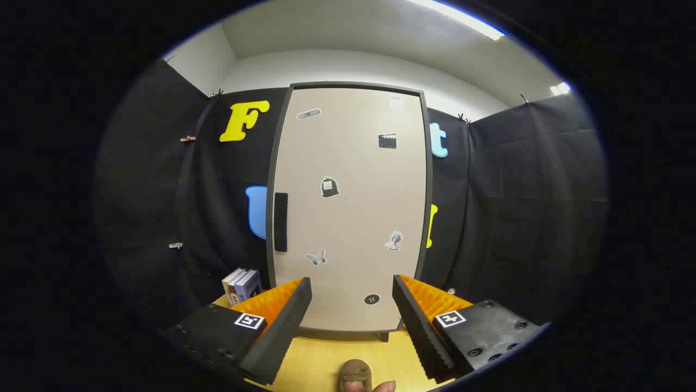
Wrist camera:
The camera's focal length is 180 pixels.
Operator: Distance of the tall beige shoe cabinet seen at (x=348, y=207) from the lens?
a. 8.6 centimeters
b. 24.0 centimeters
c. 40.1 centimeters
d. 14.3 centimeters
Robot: c
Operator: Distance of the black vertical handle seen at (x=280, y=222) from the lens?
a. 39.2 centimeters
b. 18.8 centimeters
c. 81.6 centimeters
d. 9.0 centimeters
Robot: a
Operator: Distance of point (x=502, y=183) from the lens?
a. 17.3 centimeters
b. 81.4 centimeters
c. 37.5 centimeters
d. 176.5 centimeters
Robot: b
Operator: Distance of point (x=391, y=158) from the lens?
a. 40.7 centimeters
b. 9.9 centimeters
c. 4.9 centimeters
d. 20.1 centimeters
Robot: a
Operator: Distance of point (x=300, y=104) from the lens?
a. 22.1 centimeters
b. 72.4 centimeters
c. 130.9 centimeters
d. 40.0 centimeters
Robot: d
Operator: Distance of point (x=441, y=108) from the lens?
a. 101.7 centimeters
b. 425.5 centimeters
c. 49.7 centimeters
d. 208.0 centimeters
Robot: a
